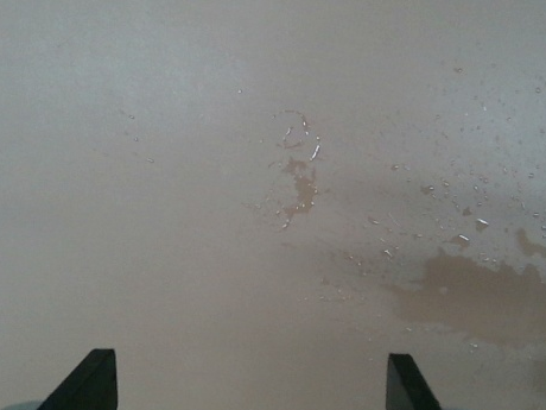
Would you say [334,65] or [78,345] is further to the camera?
[78,345]

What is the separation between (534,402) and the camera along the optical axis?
0.605m

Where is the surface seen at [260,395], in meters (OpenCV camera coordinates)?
(-0.016, 0.253, 0.611)

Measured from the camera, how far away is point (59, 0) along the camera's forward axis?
53.4 cm

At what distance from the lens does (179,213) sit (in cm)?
57.3

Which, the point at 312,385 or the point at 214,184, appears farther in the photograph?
the point at 312,385

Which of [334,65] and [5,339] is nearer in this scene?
[334,65]

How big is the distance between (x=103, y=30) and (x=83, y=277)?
30.4 cm

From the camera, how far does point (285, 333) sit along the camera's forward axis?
59.6cm

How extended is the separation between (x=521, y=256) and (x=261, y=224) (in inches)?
13.03

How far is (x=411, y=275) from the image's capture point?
1.902 feet

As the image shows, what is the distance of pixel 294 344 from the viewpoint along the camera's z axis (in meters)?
0.598

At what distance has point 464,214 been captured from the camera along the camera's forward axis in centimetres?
56.6

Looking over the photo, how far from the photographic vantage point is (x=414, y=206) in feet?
1.854

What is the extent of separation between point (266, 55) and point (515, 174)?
0.335 metres

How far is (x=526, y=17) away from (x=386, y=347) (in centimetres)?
43.6

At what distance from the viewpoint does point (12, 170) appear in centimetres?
56.8

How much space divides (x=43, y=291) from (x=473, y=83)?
0.593m

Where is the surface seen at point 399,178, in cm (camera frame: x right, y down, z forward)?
(15.5, -3.2, 56.0)

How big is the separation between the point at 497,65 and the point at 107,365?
0.548m

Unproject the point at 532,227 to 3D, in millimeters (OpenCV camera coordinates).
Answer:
(325, 28, 566)
